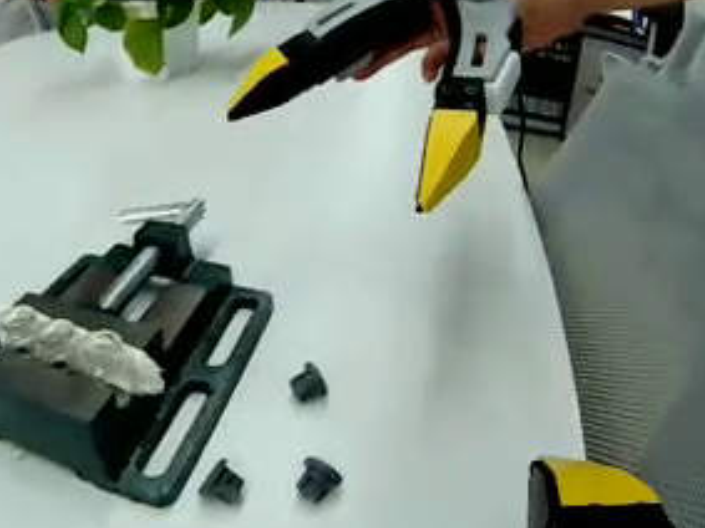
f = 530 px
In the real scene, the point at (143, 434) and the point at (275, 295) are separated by 13.5 centimetres, point to point.
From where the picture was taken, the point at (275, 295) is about 32.8 centimetres away.
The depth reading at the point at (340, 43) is 29.0 centimetres.
